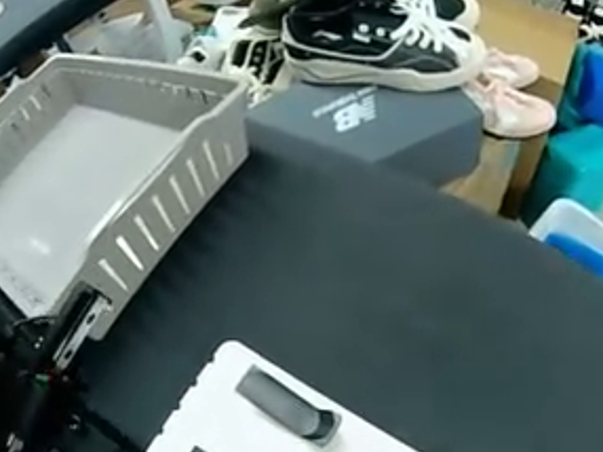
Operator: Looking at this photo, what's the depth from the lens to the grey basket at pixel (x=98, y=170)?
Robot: The grey basket at pixel (x=98, y=170) sits 17.6 in from the camera.
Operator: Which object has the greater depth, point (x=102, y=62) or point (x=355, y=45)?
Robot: Checking point (x=102, y=62) against point (x=355, y=45), the farther from the camera turns out to be point (x=355, y=45).
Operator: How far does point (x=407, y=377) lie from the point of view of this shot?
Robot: Point (x=407, y=377) has a depth from the camera of 10.5 in.
